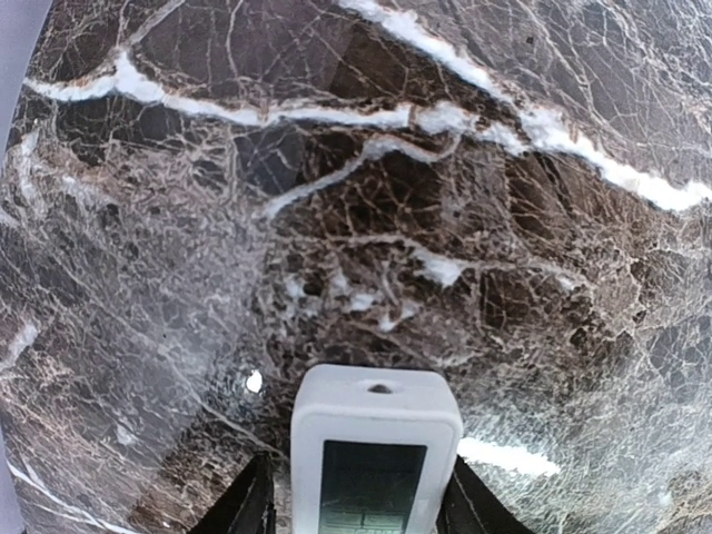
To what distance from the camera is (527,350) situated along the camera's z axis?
0.086 meters

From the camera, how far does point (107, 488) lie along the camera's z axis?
0.104 m

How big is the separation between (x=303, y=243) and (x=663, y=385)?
11.7cm

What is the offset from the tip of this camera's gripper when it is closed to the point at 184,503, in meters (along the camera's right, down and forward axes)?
(-0.057, 0.024, 0.010)

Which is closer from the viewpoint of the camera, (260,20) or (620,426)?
(260,20)

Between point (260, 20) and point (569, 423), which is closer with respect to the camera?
point (260, 20)

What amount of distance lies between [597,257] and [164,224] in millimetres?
104

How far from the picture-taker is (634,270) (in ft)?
0.262

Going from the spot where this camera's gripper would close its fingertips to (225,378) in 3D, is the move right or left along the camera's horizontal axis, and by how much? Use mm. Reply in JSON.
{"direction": "left", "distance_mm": 33}

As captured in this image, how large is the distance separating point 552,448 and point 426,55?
0.110m

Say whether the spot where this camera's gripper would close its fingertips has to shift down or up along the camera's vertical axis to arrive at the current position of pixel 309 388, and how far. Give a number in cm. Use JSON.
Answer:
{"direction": "up", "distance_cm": 2.8}

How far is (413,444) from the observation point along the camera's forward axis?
75 mm

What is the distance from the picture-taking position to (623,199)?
0.076 metres

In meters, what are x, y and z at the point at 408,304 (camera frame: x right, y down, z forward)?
(0.014, 0.008, 0.084)

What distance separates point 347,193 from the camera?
79 millimetres

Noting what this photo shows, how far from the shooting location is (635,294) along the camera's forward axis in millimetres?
81

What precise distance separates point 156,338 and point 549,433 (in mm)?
110

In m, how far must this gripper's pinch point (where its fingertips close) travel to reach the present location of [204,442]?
0.043

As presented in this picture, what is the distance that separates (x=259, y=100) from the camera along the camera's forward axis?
7.5cm

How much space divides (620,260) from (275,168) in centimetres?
8.6

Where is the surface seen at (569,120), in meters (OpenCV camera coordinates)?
(0.051, -0.034, 0.073)

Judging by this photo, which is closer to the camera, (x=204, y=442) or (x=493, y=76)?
(x=493, y=76)

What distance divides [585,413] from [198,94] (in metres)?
0.131

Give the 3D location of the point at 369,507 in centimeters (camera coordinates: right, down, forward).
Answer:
(0.6, 5.8, 8.1)

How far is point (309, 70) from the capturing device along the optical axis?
2.87 inches
